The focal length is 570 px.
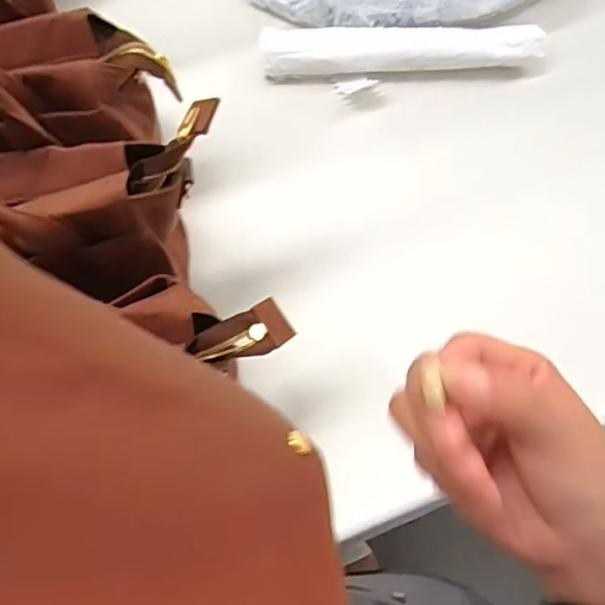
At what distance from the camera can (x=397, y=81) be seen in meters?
0.618

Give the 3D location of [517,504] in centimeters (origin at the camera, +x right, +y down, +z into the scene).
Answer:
(9.3, 8.7, 24.5)

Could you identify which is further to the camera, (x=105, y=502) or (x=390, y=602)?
(x=390, y=602)

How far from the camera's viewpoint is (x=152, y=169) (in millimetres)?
388

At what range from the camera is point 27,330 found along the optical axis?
12.7 cm

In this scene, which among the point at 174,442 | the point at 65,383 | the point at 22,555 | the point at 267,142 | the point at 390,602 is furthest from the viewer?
the point at 267,142

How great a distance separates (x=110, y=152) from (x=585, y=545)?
0.360 metres

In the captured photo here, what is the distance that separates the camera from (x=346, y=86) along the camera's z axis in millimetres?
614

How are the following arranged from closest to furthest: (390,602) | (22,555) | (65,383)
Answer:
(22,555) → (65,383) → (390,602)

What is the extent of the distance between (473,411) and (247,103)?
493 millimetres

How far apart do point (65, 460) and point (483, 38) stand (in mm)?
621

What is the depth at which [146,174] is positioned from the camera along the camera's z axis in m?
0.388

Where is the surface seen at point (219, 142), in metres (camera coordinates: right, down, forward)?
(-0.088, -0.170, 0.605)

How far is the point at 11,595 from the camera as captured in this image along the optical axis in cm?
9.8

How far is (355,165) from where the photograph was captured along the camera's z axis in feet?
2.024

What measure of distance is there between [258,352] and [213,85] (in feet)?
1.179

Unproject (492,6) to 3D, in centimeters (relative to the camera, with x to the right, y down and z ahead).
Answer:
(20.3, -31.8, 60.8)

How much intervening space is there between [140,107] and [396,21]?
0.307 meters

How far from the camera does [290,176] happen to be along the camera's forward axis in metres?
0.620

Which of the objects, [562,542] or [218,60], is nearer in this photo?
[562,542]

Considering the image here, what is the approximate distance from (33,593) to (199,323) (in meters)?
0.270

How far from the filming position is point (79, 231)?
38.3 centimetres

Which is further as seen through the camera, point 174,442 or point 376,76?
point 376,76
